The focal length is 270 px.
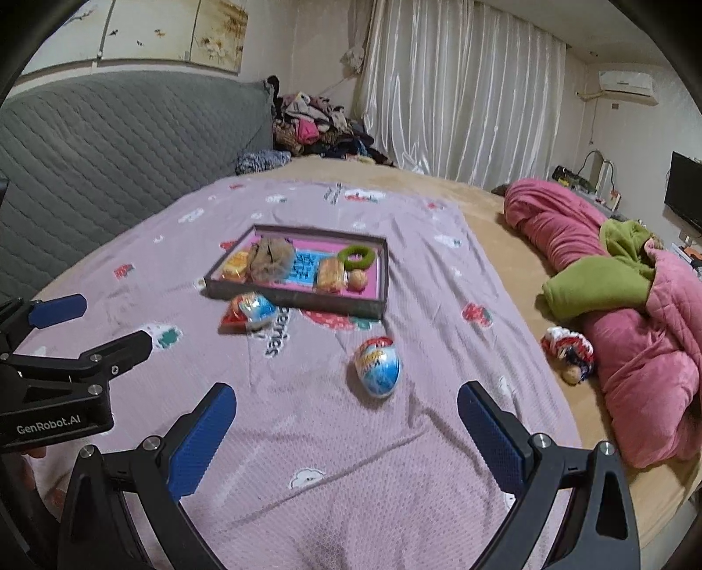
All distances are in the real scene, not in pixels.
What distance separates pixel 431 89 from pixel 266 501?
293.5 cm

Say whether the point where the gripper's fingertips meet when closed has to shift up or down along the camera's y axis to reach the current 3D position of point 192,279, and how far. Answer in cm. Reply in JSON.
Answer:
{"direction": "up", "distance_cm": 8.6}

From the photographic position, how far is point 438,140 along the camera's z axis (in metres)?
2.17

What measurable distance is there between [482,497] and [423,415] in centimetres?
11.6

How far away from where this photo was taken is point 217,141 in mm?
1010

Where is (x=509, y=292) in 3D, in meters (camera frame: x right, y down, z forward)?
(0.354, -0.032, 0.518)

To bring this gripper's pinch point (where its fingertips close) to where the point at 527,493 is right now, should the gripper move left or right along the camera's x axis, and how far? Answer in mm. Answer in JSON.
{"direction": "right", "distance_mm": 45}

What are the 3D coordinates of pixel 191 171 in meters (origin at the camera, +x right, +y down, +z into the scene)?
(-0.658, -0.569, 0.887)

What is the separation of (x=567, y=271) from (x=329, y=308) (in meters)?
0.53

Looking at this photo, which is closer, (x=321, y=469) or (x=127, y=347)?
(x=127, y=347)

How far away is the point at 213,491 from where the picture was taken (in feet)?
0.59

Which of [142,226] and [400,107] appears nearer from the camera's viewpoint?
[142,226]

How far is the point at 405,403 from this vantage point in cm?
28.3

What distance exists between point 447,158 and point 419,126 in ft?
1.45

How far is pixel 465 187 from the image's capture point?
1.41m

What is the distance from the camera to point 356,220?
68.6cm

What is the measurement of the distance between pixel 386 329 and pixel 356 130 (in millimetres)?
2332

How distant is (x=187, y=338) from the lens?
0.33 m

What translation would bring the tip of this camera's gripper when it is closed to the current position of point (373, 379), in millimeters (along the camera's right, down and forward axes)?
(25, 37, 138)

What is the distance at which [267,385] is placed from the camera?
0.29 metres

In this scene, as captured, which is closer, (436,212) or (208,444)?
(208,444)

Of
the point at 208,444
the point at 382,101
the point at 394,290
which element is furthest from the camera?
the point at 382,101

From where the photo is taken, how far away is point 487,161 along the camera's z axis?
224.8 cm

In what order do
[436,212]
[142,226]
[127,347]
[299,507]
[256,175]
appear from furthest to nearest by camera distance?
[256,175], [436,212], [142,226], [299,507], [127,347]

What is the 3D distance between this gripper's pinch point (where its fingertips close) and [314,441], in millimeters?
148

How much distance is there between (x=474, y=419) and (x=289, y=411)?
211mm

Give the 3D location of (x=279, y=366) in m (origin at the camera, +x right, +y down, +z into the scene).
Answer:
(-0.082, 0.072, 0.311)
